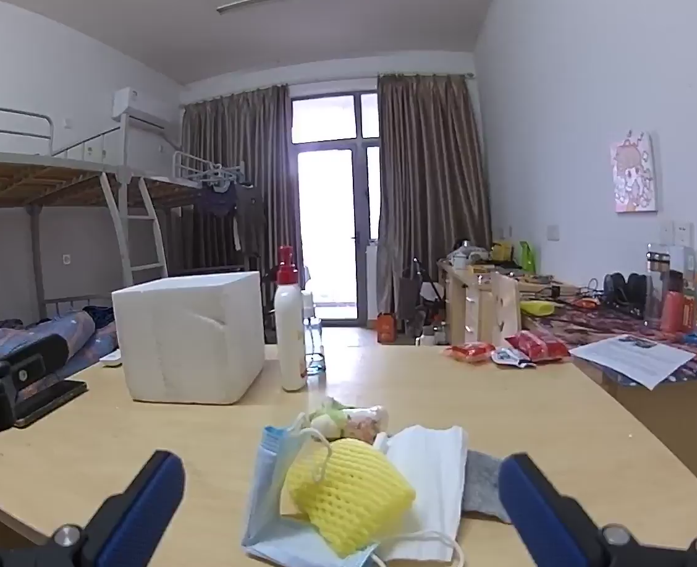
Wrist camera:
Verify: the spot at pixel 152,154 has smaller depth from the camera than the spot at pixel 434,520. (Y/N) N
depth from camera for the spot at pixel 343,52 The spot at pixel 343,52 sits about 365.0 cm away.
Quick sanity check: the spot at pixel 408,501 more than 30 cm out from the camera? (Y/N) N
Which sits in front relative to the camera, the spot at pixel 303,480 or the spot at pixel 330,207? That would be the spot at pixel 303,480.
